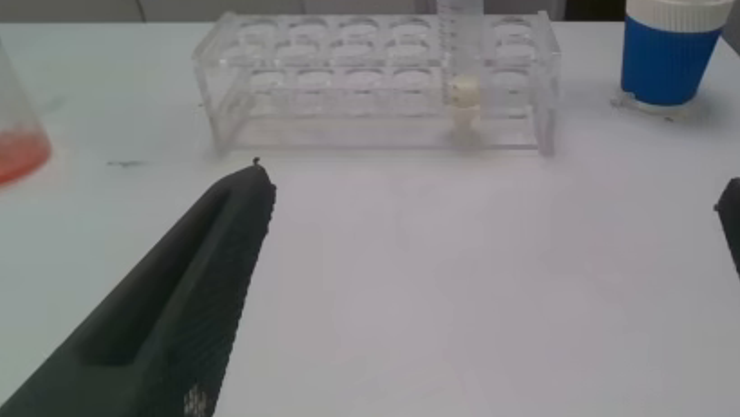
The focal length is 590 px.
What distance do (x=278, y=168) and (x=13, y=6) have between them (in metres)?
1.245

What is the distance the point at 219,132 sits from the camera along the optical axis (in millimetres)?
429

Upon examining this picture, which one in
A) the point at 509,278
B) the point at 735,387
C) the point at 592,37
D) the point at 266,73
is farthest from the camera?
the point at 592,37

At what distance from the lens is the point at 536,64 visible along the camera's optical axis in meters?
0.367

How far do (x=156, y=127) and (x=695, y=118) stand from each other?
0.414 metres

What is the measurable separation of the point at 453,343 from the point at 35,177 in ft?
1.039

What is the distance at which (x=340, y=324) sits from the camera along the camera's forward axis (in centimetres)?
29.9

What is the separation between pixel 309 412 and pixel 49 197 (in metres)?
0.251

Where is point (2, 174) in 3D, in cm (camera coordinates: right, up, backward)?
(-24.1, 2.2, -42.1)

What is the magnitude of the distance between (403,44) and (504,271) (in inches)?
7.21

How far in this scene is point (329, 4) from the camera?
1326 mm

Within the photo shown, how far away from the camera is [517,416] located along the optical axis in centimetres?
24.8

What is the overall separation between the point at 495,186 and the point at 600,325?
125 mm

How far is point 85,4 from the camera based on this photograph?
1.432 metres

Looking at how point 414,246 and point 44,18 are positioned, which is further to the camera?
point 44,18

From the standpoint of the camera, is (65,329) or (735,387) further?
(65,329)

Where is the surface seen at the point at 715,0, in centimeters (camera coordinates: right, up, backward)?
(25.3, 15.3, -40.1)

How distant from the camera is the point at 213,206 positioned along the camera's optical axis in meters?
0.108

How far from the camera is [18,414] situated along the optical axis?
0.244 ft

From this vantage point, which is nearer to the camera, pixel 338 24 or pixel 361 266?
pixel 361 266

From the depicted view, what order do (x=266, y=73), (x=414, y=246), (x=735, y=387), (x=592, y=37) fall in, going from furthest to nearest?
(x=592, y=37) > (x=266, y=73) > (x=414, y=246) > (x=735, y=387)

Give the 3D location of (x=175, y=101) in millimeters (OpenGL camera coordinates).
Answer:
(-155, 86, -502)

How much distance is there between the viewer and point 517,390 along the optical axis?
25.7cm
